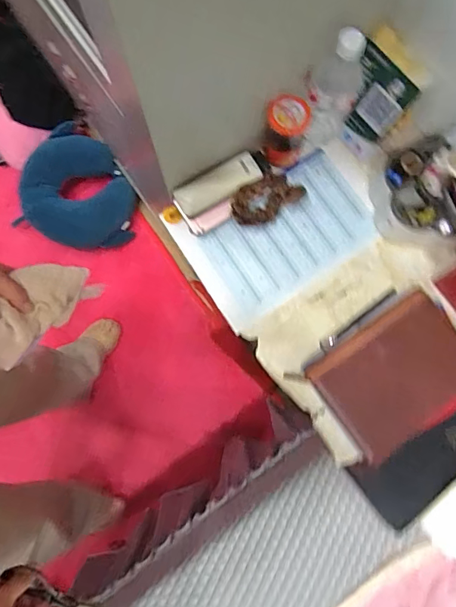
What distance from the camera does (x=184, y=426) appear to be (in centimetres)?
121.7

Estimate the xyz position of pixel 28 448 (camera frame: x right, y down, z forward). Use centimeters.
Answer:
(-47.1, 33.5, 113.8)

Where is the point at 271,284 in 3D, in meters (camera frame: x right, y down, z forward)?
(0.066, -0.033, 0.701)

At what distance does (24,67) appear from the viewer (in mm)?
1210

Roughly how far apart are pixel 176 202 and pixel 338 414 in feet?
1.26

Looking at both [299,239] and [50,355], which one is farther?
[50,355]

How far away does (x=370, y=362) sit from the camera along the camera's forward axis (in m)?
0.66

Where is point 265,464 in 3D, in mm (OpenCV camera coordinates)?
(69, 287, 879)

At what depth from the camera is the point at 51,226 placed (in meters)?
1.23

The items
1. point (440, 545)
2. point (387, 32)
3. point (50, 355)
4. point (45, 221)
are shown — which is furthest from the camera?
point (45, 221)

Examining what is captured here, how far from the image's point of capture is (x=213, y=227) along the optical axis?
0.70 m

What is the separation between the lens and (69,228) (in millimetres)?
1246

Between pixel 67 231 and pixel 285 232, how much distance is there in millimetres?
762

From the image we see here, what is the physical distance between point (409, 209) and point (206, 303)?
694 millimetres

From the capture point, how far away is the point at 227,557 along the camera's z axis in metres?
0.76

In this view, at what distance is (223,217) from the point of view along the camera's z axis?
0.69m

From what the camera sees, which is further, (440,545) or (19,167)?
(19,167)

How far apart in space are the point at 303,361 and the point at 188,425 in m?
0.62

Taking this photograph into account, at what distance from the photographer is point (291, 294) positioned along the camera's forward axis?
0.70 metres

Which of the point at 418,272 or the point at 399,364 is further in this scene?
the point at 418,272

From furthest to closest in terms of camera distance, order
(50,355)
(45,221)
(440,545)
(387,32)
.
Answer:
1. (45,221)
2. (50,355)
3. (440,545)
4. (387,32)

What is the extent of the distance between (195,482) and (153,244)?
2.002 feet

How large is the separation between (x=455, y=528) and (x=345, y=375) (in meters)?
0.29
